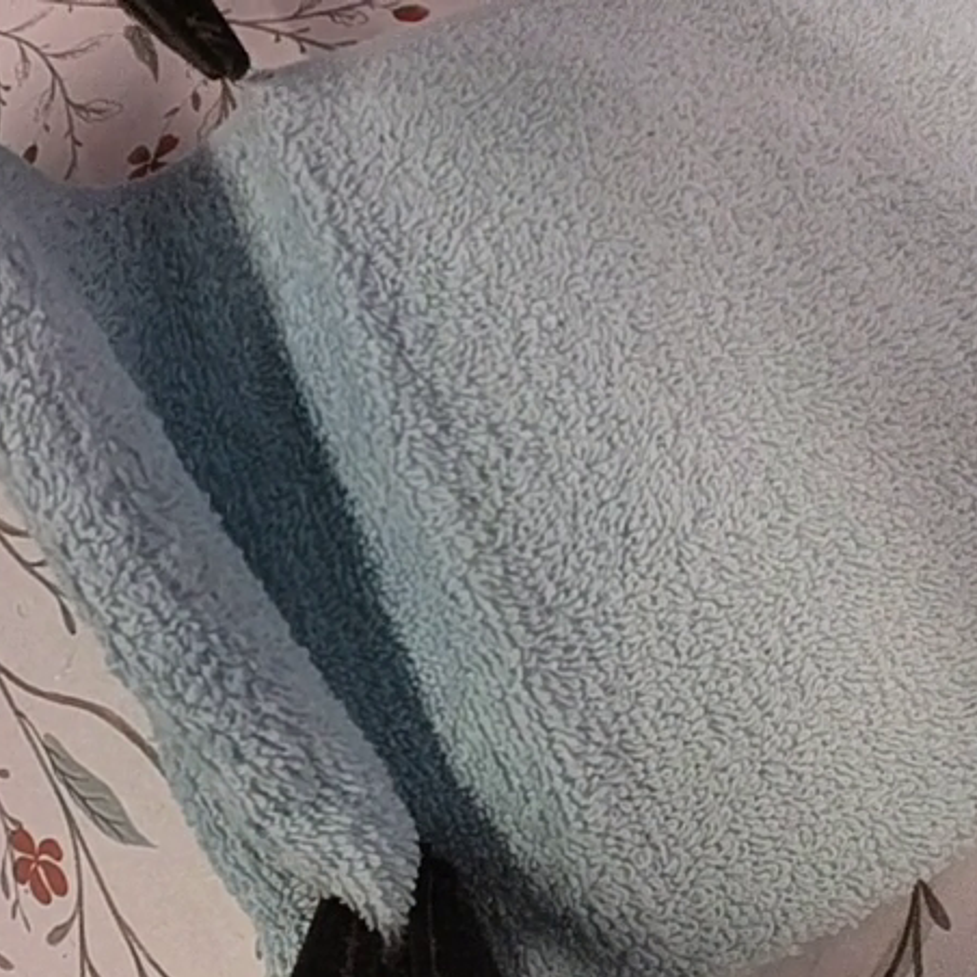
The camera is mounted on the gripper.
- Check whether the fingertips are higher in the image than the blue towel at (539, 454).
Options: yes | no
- no
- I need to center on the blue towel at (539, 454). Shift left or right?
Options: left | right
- right
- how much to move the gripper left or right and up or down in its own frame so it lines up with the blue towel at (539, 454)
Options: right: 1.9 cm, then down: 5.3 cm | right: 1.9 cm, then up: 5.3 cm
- right: 1.9 cm, then up: 5.3 cm
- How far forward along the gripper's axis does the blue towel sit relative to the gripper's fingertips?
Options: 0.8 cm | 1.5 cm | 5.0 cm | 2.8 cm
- 2.8 cm
